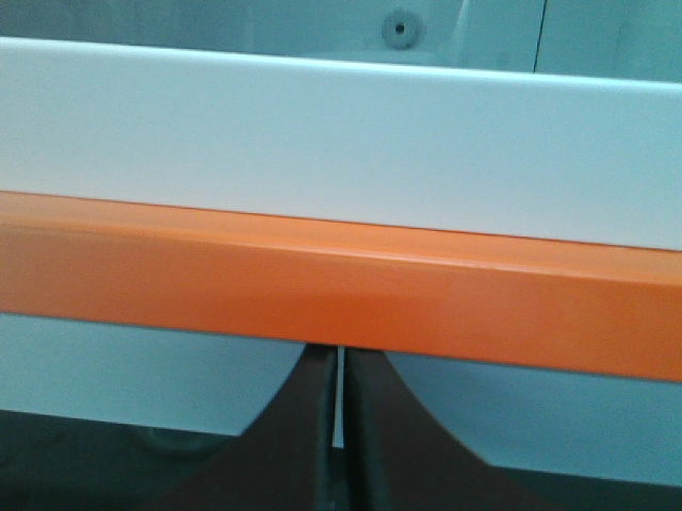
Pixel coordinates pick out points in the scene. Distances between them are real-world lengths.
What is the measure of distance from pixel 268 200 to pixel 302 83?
27 millimetres

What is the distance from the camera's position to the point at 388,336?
0.110m

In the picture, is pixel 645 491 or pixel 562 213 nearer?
pixel 562 213

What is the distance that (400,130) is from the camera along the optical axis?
0.113 m

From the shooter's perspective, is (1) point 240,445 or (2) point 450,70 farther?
(2) point 450,70

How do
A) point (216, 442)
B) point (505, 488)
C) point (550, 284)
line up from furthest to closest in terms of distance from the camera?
point (216, 442), point (550, 284), point (505, 488)

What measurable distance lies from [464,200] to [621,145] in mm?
35

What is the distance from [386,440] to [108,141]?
9.0cm

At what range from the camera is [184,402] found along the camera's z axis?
167 millimetres

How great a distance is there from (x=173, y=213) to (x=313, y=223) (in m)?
0.033

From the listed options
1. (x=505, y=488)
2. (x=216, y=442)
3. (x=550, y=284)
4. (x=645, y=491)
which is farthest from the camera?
(x=216, y=442)

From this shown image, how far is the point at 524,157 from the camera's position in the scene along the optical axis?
0.375ft

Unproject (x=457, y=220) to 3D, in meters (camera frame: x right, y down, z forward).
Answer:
(0.026, -0.004, 0.119)

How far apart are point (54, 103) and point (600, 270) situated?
123 mm

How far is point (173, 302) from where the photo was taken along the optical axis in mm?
116

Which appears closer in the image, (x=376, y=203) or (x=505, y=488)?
(x=505, y=488)

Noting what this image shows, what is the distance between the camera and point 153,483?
0.918 ft

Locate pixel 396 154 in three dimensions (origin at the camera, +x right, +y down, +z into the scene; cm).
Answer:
(1.2, -1.8, 11.4)

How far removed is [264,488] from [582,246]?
0.090 metres

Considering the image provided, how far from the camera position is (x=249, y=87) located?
0.114 metres

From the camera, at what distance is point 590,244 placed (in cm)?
12.0

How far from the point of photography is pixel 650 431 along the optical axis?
0.534 feet

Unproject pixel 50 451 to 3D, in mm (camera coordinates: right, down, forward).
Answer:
(-166, 122, 301)
